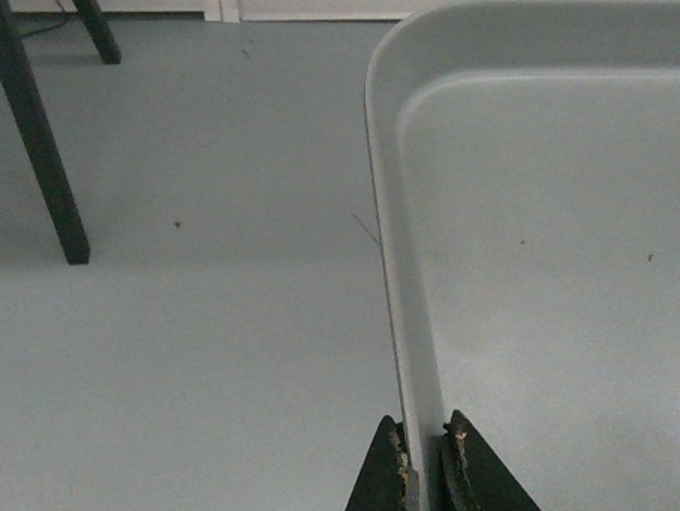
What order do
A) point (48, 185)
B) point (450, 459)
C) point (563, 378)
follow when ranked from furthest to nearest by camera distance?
point (48, 185) → point (563, 378) → point (450, 459)

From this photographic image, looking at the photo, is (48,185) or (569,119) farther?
(48,185)

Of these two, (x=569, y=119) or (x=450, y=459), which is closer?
(x=450, y=459)

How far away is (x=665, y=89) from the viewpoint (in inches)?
6.06

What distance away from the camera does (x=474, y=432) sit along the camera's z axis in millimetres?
84

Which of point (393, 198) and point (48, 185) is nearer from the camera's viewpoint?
point (393, 198)

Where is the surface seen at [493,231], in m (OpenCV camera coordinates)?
(0.032, -0.005, 0.128)

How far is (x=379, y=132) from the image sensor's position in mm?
141

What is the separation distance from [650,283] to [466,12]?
0.076 meters

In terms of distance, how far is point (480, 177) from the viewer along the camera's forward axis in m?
0.136

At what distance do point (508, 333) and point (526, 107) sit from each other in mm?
63

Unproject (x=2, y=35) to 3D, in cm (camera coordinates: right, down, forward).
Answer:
(-46.9, -30.5, 87.9)

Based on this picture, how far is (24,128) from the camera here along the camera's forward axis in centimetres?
95.0

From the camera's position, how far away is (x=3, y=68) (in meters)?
0.897

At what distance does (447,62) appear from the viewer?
150 mm

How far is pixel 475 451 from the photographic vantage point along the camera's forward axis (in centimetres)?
8.2

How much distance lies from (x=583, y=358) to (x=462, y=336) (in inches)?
0.91

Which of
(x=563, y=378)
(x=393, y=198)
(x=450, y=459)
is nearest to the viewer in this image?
(x=450, y=459)

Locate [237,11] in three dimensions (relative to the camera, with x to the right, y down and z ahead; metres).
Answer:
(-0.248, -0.589, 1.513)

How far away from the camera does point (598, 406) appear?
0.344 ft

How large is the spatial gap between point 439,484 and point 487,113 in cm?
9.3

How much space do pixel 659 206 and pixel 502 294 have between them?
46 mm

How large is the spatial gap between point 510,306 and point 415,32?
6.9 centimetres
